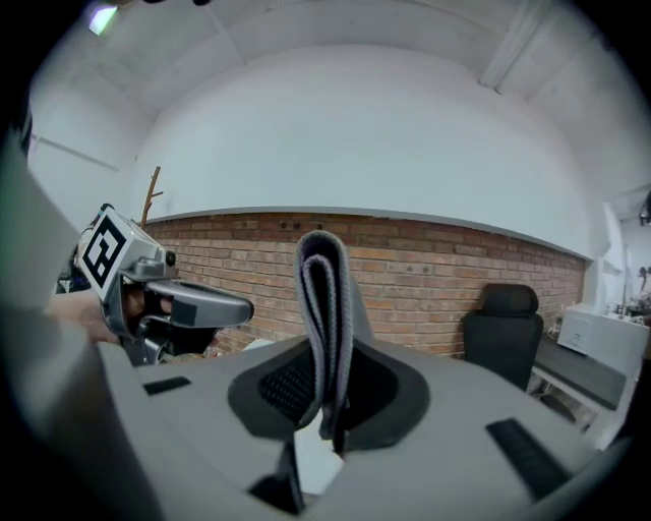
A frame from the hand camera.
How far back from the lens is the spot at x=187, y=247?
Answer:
85.8 centimeters.
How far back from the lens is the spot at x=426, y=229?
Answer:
67.3 centimeters.
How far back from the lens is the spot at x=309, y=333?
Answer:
8.4 centimeters.
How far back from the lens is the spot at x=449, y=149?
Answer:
53.0 centimeters.
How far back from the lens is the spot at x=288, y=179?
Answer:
61.3 centimeters.
